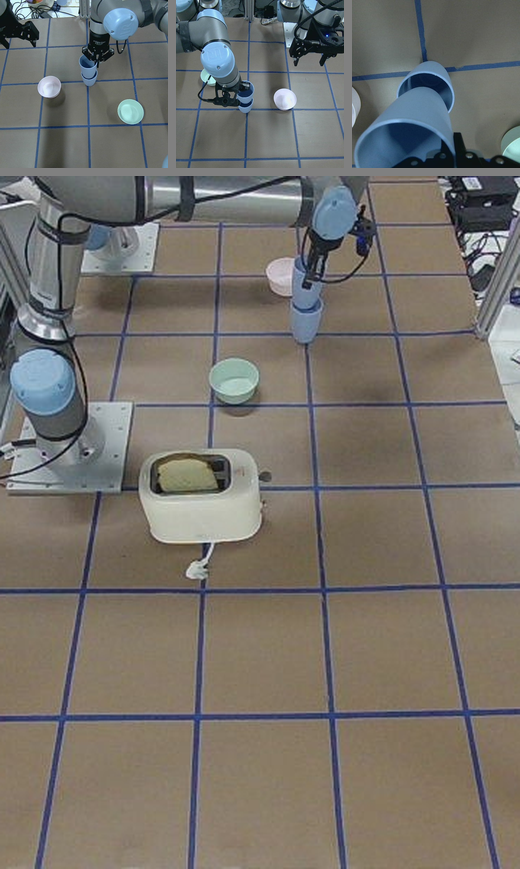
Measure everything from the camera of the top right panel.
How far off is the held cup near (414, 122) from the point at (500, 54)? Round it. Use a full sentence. The straight-line distance between the point at (500, 54) and the held cup near (414, 122) is 24 cm.
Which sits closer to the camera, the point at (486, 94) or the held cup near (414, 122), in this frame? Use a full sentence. Comparing the point at (486, 94) with the held cup near (414, 122), the nearer to the camera is the held cup near (414, 122).
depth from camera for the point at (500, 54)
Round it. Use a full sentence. The distance between the camera and the point at (500, 54) comes out to 29 cm.
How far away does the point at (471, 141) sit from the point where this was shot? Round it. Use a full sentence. The distance between the lens and the point at (471, 141) is 37 cm.
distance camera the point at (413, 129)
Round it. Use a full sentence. The point at (413, 129) has a depth from the camera of 20 cm.
